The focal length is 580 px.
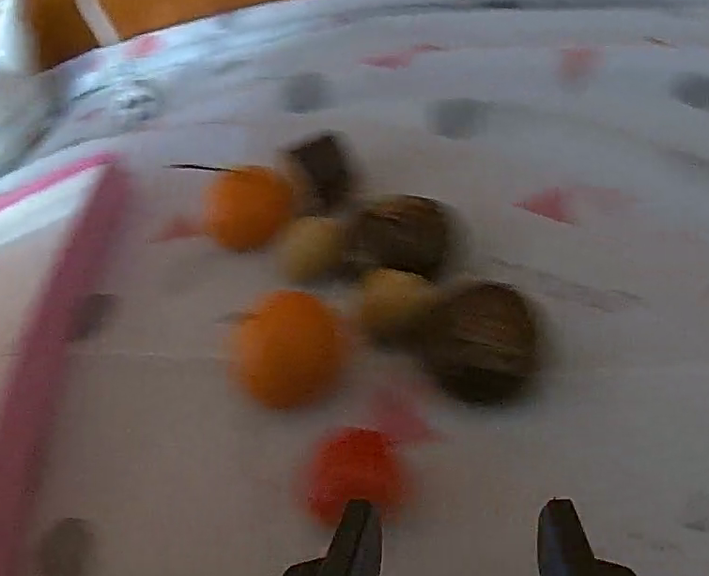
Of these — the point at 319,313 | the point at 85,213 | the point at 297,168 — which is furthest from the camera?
the point at 85,213

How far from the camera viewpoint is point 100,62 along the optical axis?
49.7 centimetres

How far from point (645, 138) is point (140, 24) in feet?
1.558

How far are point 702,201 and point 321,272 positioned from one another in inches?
6.68

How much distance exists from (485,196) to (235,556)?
0.182m

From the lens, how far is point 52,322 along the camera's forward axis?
235mm

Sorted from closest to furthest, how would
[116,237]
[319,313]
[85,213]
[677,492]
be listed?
[677,492]
[319,313]
[85,213]
[116,237]

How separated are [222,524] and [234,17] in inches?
16.48

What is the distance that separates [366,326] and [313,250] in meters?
0.045

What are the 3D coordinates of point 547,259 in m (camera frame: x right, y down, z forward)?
(0.075, -0.012, 0.220)

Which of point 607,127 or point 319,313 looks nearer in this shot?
point 319,313

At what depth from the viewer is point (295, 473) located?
179 millimetres

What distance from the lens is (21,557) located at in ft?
0.580

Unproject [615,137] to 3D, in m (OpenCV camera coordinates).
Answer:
(0.128, -0.080, 0.264)

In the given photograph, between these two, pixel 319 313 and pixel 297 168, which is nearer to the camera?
pixel 319 313

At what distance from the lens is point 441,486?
0.164 m

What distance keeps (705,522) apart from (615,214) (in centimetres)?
13.9

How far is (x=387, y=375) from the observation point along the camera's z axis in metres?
0.198

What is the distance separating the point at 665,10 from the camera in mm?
350

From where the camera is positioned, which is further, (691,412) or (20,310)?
(20,310)

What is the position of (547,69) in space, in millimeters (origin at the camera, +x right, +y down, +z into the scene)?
(102, -125, 295)

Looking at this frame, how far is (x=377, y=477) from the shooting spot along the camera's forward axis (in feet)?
0.499

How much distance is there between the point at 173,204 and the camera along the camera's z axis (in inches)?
12.18
